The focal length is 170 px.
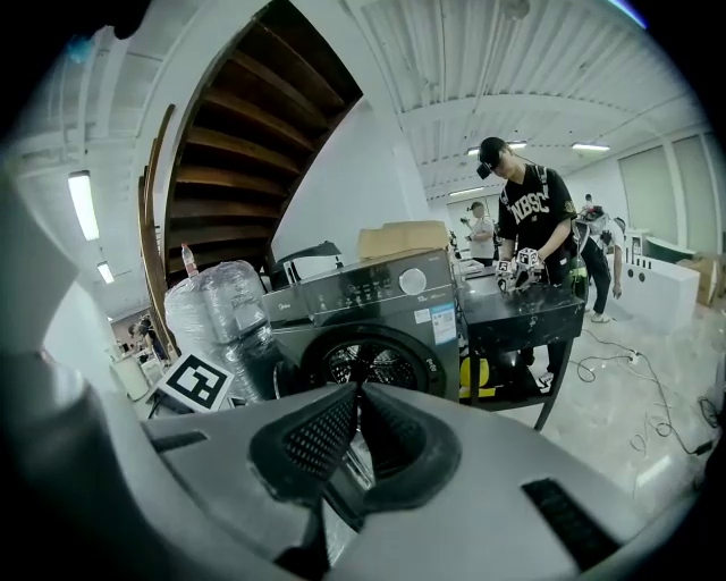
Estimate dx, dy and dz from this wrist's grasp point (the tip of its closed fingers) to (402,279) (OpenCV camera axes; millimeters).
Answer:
(100, -93, 297)

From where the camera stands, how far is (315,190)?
5.133 feet

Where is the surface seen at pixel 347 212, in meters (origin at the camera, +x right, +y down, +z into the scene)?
(-0.156, -0.820, 1.579)

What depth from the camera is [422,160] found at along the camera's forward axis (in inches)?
114.89

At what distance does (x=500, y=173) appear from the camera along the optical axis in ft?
2.151

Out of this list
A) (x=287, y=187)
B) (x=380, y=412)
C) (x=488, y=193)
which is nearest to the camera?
(x=380, y=412)

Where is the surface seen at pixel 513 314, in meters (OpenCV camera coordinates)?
(0.536, 0.067, 0.497)

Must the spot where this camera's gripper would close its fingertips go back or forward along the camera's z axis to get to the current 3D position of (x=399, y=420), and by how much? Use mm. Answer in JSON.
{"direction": "back", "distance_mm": 32}

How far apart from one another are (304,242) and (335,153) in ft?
3.207

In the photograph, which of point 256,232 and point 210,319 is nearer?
point 210,319

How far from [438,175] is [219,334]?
5.172 m

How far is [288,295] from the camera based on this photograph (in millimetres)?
490

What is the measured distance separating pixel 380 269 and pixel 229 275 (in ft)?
2.887

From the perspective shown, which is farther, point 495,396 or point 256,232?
point 256,232

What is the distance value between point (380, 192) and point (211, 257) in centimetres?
177.0

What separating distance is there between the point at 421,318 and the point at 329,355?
309 millimetres

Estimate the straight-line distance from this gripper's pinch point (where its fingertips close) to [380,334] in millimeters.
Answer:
367

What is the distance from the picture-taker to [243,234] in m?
1.509

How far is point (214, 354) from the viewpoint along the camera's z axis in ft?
2.300

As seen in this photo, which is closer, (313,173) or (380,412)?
(380,412)

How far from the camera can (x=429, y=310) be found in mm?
424

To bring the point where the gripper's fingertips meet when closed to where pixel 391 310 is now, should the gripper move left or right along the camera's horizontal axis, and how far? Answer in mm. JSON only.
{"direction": "right", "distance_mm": 80}

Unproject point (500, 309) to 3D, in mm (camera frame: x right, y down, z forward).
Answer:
(539, 51, 568)

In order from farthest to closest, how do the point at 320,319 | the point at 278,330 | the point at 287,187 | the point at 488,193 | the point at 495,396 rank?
the point at 488,193, the point at 287,187, the point at 495,396, the point at 278,330, the point at 320,319

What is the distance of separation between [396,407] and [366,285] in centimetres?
36.4

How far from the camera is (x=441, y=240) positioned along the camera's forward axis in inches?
35.60

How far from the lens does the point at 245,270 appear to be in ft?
3.032
